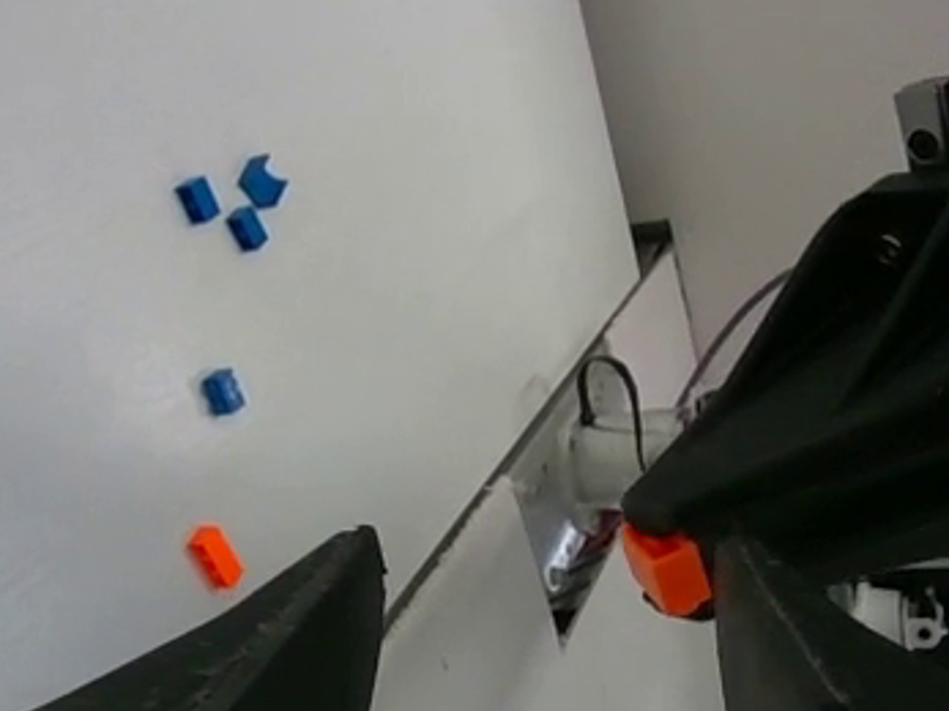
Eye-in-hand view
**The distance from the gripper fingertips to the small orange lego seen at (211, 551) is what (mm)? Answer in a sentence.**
That's about 285 millimeters.

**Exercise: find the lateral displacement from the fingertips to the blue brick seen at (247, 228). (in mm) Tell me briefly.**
129 millimeters left, more or less.

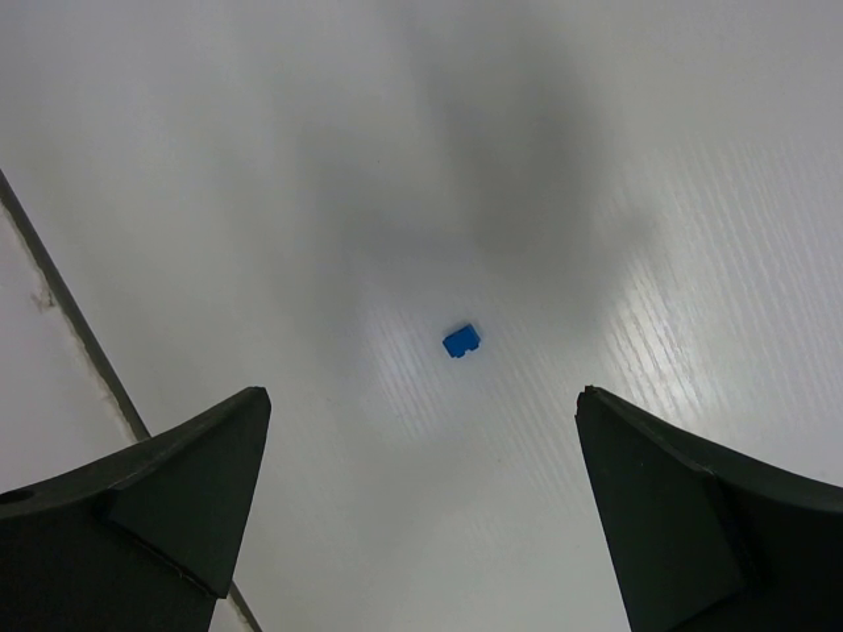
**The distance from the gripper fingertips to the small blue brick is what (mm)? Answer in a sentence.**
That's about 108 millimeters.

